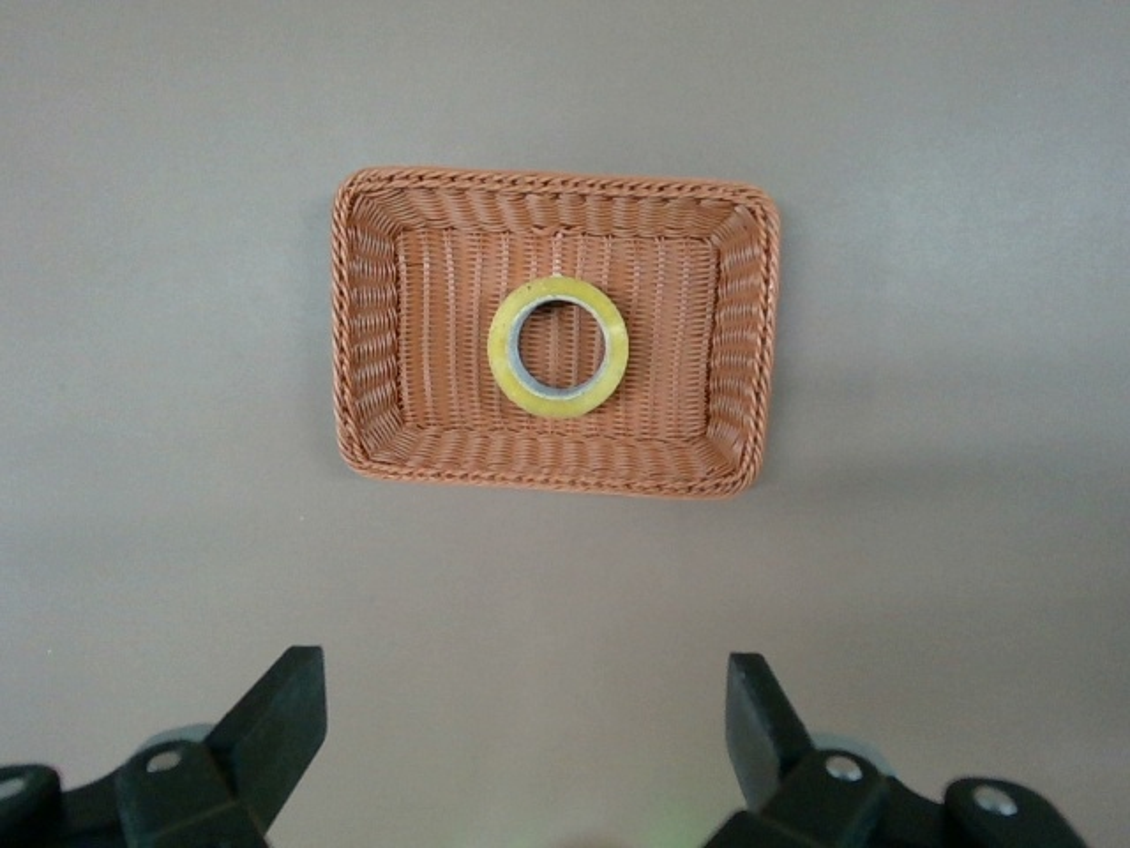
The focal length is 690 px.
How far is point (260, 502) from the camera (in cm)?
62.6
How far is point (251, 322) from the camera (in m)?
0.600
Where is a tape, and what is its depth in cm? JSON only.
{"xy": [548, 401], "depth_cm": 56.3}
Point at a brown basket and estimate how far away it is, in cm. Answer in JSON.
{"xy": [433, 242], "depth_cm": 58.3}
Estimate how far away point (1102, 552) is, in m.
0.603
